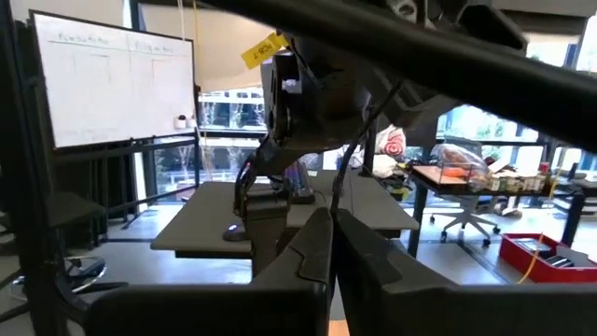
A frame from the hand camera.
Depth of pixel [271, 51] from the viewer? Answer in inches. 9.2 inches.
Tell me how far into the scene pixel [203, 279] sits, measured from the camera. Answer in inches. 85.8 inches.
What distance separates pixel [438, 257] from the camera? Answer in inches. 105.3 inches.
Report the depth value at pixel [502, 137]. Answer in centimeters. 353.5 centimeters.
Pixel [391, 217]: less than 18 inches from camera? No.
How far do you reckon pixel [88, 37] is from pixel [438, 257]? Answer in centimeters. 327.8 centimeters.
